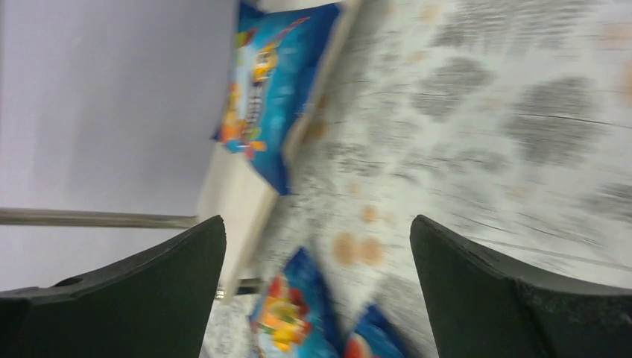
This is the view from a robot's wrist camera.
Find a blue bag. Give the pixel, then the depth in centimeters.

(272,75), 32.5 centimeters

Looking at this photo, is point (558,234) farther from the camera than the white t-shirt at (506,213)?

no white t-shirt in view

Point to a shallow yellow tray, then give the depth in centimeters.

shallow yellow tray not found

